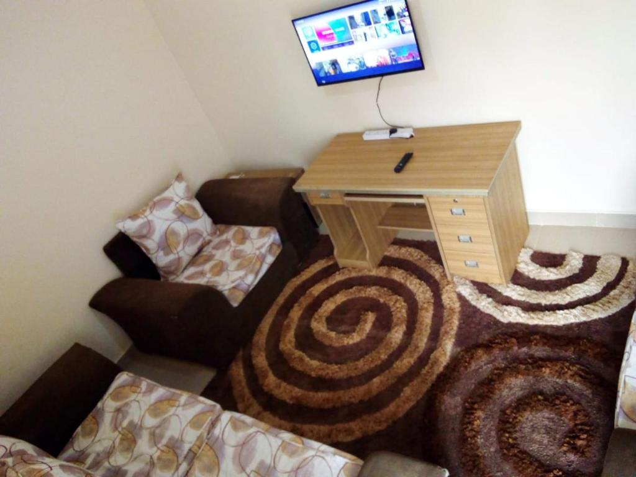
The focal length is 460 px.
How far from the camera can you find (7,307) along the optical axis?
2408 mm

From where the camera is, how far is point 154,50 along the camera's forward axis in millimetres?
3078

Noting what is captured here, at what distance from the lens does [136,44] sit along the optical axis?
2.96 metres

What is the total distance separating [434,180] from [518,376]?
3.08 feet

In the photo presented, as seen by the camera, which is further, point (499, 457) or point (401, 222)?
point (401, 222)

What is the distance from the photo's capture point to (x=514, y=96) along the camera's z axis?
7.34 ft

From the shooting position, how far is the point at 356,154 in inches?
104

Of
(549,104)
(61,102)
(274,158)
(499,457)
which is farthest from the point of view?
(274,158)

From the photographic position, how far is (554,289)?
226 centimetres

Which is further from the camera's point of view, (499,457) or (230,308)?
(230,308)

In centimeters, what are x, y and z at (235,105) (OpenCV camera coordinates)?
(-58, -94, 325)

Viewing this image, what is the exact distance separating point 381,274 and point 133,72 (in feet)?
6.69

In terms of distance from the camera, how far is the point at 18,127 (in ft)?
7.86

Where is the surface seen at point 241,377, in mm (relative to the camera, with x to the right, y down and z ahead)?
(-425, 773, 2539)

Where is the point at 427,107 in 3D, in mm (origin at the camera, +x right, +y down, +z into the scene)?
(599, -718, 2518)

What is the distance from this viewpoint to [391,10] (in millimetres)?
2113

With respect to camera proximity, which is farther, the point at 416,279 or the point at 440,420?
the point at 416,279

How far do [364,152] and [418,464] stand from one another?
1.73 metres

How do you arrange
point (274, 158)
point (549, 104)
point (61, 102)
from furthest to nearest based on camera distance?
point (274, 158), point (61, 102), point (549, 104)

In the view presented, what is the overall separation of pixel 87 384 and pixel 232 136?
6.57ft

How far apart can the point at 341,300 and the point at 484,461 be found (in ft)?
3.92

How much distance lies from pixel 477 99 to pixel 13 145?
94.8 inches

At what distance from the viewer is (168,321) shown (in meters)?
2.35
